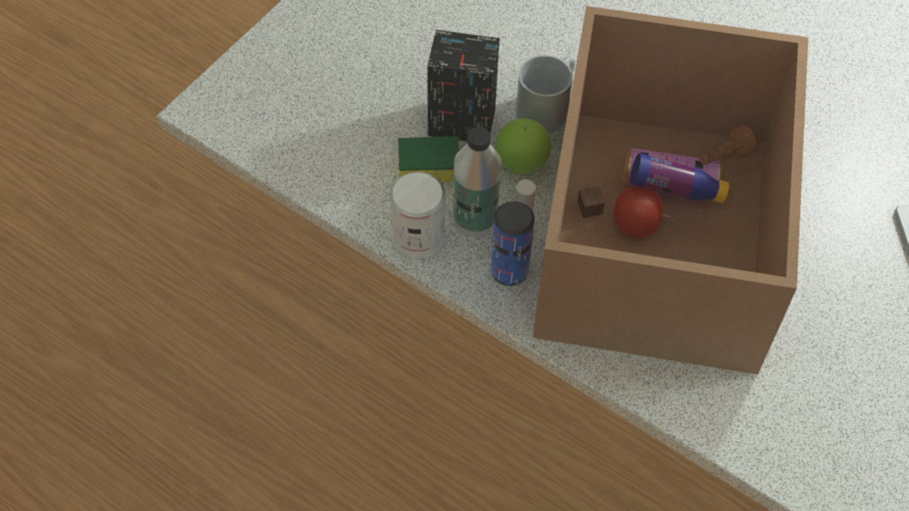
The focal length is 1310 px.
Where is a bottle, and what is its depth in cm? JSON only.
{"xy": [676, 179], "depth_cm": 177.6}
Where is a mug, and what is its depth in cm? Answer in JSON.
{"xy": [545, 81], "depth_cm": 195.3}
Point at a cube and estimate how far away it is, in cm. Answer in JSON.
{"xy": [591, 202], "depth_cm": 183.2}
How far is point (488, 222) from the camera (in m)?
1.814
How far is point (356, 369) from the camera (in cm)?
252.2
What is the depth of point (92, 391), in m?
2.490
